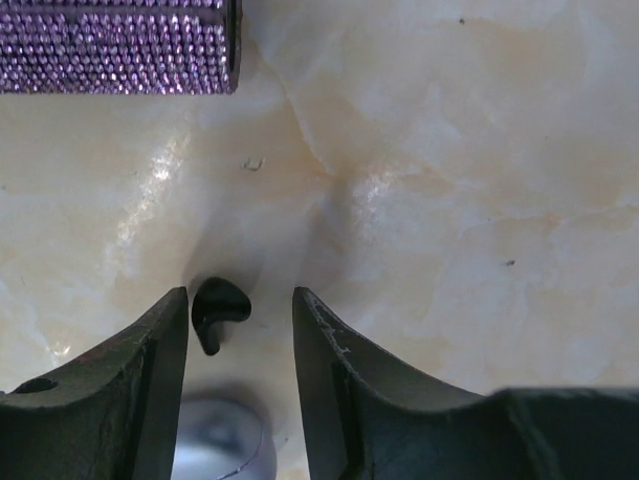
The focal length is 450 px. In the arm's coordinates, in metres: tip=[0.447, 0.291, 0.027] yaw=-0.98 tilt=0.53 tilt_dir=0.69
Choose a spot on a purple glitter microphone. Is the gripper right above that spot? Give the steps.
Purple glitter microphone: pixel (96, 35)
Going straight down, the gripper lands at: (241, 293)
Offset right in the image: about -0.026 m
Offset up in the image: about 0.076 m
Image right, in the arm's axes = (cos(yaw), sin(yaw)) = (cos(-0.98), sin(-0.98)) = (0.557, -0.830)
Image up, in the arm's axes = (-sin(yaw), cos(yaw)) = (0.830, 0.557)
Move = offset right * image right + offset up * image up = -0.026 * (0.557, -0.830) + 0.076 * (0.830, 0.557) = (0.049, 0.064) m
Target = tip + move = (0.447, 0.291) + (0.049, 0.064) = (0.496, 0.355) m
Distance to move = sqrt(0.049^2 + 0.064^2) = 0.081 m
Lined up (within 0.02 m)? 0.081 >= 0.02, so no
